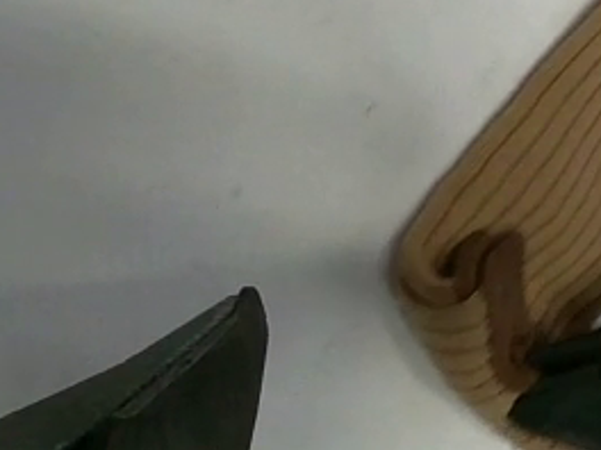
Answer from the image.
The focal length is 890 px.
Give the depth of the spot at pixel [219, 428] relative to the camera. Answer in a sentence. The distance between the lens and the spot at pixel [219, 428] is 12.7 centimeters.
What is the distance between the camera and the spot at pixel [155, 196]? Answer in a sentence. The camera depth at the spot at pixel [155, 196] is 17.6 centimeters.
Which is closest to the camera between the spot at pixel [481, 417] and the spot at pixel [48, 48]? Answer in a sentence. In the depth comparison of the spot at pixel [481, 417] and the spot at pixel [48, 48], the closer one is the spot at pixel [48, 48].
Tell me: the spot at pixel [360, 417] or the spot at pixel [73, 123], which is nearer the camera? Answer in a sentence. Weighing the spot at pixel [360, 417] against the spot at pixel [73, 123] for camera distance, the nearer is the spot at pixel [73, 123].
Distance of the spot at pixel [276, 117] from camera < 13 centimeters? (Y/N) N.
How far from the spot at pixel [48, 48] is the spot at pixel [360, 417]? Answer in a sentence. The estimated distance from the spot at pixel [48, 48] to the spot at pixel [360, 417] is 11.4 centimeters.
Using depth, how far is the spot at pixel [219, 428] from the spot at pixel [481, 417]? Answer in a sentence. Taking depth into account, the spot at pixel [219, 428] and the spot at pixel [481, 417] are 12.1 centimeters apart.
